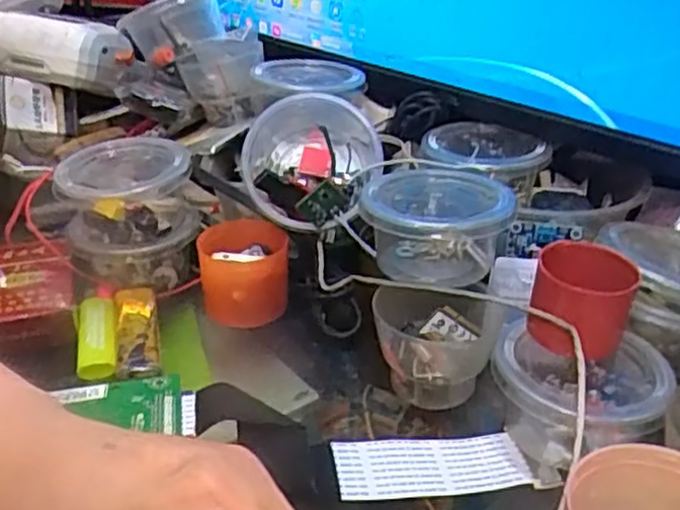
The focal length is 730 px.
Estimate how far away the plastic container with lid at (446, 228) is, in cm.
39.3
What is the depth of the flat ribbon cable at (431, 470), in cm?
32.9
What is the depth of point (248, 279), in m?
0.40
